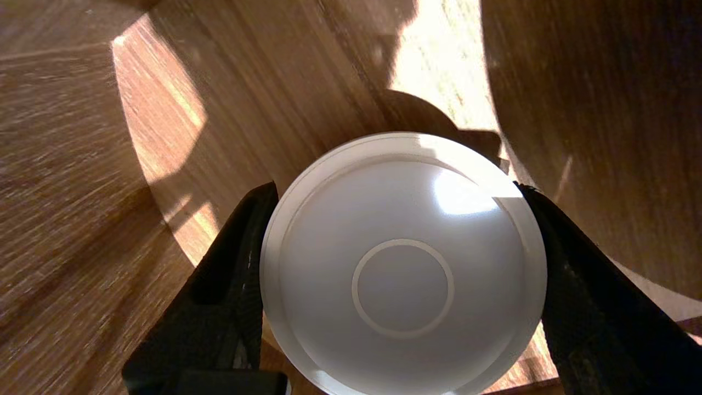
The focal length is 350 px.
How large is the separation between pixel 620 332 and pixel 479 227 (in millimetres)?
31

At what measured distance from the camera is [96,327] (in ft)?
0.409

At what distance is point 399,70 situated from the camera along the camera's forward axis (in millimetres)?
122

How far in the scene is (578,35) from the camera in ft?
0.365

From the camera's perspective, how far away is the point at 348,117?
0.435ft

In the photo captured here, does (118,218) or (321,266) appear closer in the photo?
(321,266)

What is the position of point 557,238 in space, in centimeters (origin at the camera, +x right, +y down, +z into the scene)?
(4.7, 0.9, 8.0)

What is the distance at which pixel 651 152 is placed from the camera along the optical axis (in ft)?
0.416

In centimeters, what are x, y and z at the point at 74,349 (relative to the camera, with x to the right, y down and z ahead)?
(-9.1, 4.9, 11.6)

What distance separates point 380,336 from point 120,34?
0.439 feet

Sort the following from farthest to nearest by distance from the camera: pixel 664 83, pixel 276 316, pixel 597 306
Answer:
pixel 664 83
pixel 276 316
pixel 597 306

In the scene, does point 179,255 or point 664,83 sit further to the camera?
point 179,255

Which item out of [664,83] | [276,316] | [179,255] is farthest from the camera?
[179,255]

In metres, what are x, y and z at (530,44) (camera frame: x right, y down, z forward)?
(0.058, -0.051, 0.114)

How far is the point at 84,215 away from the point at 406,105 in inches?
4.75

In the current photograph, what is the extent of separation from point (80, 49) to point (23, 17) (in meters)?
0.038

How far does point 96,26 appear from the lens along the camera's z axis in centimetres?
10.7

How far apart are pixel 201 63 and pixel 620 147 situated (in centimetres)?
15.5

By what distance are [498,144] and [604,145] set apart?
0.037 metres

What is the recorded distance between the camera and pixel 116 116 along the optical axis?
13.6 centimetres

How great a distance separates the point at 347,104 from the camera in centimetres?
13.0

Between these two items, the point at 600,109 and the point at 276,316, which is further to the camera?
the point at 600,109

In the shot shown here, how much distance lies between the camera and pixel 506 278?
3.17 inches
